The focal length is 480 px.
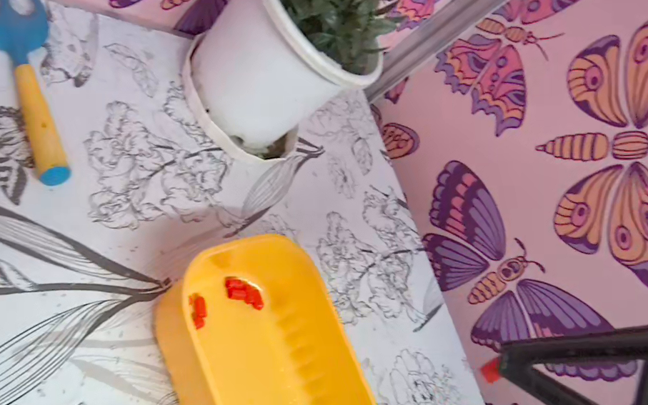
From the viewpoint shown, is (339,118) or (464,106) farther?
(464,106)

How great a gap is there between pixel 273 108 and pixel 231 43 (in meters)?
0.07

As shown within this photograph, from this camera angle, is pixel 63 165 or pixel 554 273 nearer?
pixel 63 165

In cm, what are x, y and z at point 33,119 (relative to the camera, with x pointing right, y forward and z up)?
(-22.9, 34.5, 6.5)

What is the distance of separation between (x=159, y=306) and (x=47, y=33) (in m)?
0.26

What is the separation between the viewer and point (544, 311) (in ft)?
2.45

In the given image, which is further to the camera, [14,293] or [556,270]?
[556,270]

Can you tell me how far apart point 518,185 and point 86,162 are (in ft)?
1.96

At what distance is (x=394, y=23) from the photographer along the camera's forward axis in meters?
0.50

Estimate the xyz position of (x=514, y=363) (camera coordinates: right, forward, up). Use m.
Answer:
(0.097, 0.296, -0.084)

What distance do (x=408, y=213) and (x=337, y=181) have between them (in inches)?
6.06

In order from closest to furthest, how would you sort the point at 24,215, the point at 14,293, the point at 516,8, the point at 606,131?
the point at 14,293, the point at 24,215, the point at 606,131, the point at 516,8

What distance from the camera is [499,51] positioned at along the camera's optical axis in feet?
2.64

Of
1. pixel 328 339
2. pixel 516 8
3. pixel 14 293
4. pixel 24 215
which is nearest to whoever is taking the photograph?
pixel 14 293

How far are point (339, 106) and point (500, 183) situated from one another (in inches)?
9.70

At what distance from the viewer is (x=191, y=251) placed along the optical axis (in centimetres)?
43.6

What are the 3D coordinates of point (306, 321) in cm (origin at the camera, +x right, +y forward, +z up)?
(-1.9, 46.2, -10.6)

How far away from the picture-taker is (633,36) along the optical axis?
2.355 ft

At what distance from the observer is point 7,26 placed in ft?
1.23

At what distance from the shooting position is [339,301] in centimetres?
57.6

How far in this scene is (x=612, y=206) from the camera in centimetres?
71.5

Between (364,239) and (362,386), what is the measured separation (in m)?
0.26

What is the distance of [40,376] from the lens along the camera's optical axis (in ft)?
0.93
